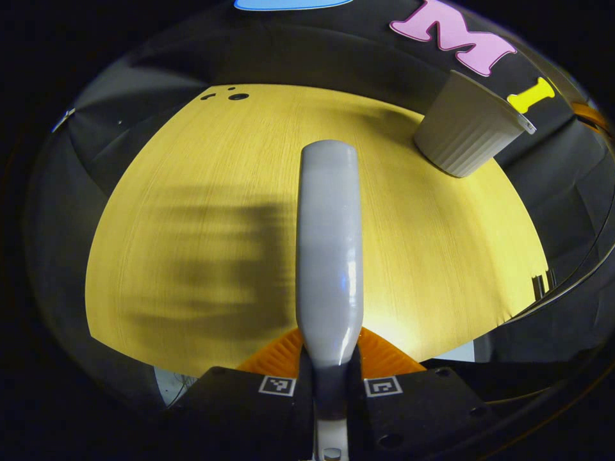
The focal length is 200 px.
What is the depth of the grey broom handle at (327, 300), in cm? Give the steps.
Physical span ≈ 3.3 cm
Edges: (296, 300), (362, 300)
Span in the image = 362 − 296 = 66 px
Depth = focal length × physical span / span in the image = 200 × 3.3 / 66 = 10.0 cm
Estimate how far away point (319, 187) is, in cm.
10.8
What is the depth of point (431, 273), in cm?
18.5
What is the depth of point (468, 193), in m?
0.270
